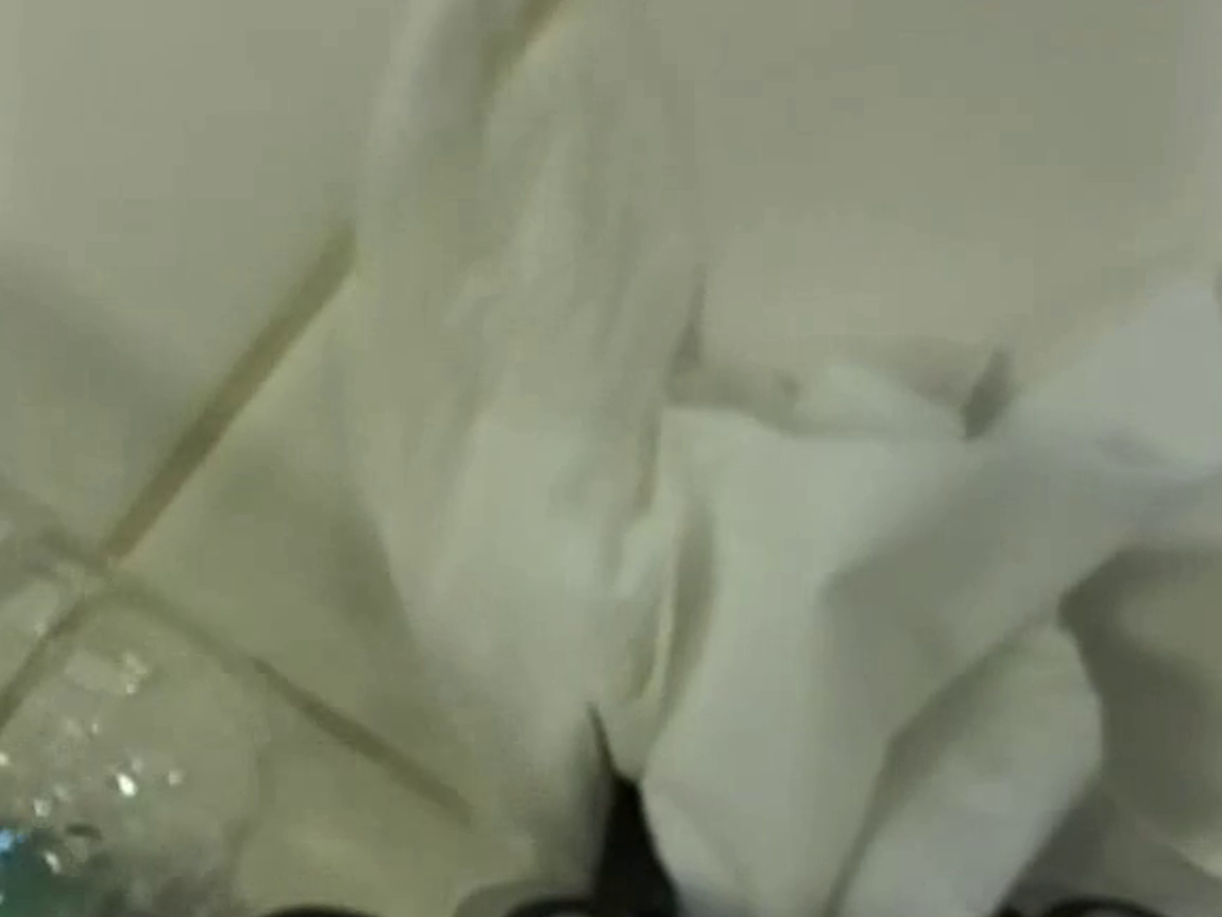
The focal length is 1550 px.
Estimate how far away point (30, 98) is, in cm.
13.1
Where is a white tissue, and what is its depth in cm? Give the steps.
Pixel: (738, 574)
Edges: (357, 467), (1096, 700)
Apparent size = √((1096 - 357)² + (700 - 467)²) = 775 px
Physical size ≈ 7.2 cm
Depth = focal length × physical size / apparent size = 1550 × 7.2 / 775 = 14.4 cm
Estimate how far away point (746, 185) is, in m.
0.132
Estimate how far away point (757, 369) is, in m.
0.141
